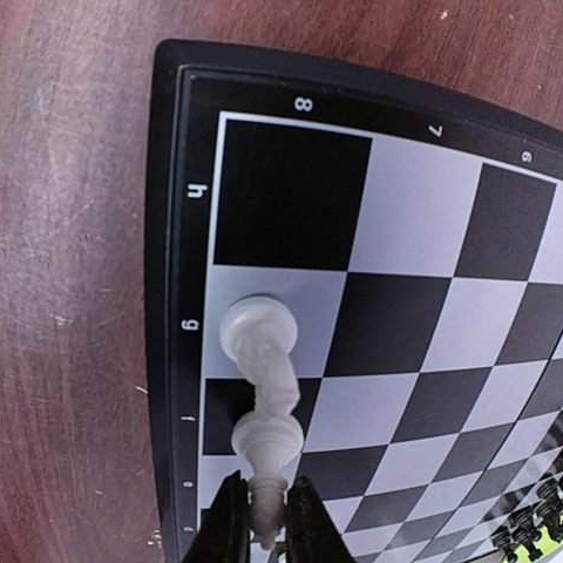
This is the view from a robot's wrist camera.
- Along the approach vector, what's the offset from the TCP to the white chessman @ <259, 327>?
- Estimated 0.4 in.
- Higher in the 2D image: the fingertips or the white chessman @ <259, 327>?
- The white chessman @ <259, 327> is higher in the 2D image.
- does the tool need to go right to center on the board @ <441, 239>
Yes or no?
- yes
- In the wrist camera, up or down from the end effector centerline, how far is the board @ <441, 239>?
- I'd say 2.3 in up.
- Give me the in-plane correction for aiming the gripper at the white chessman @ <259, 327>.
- Roughly 0.1 in to the left and 1.7 in up.
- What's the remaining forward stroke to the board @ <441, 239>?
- About 1.0 in.
